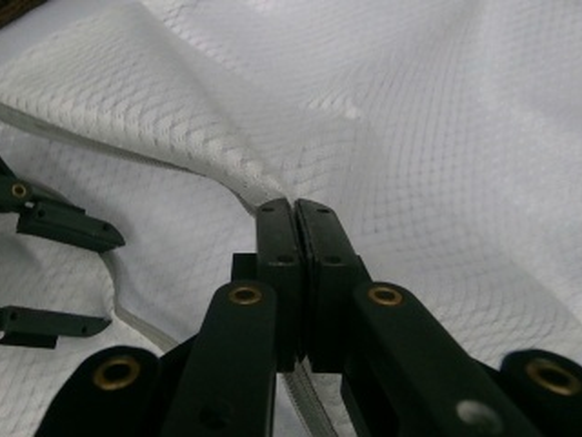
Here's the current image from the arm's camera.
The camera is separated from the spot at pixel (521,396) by 57 millimetres.
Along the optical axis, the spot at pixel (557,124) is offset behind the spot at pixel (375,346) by 163 millimetres.
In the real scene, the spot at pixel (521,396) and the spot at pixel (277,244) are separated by 50 millimetres, point to point.
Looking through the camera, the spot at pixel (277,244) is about 87 millimetres away.
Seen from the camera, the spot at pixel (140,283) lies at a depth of 183 millimetres.
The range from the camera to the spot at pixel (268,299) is 71 millimetres.
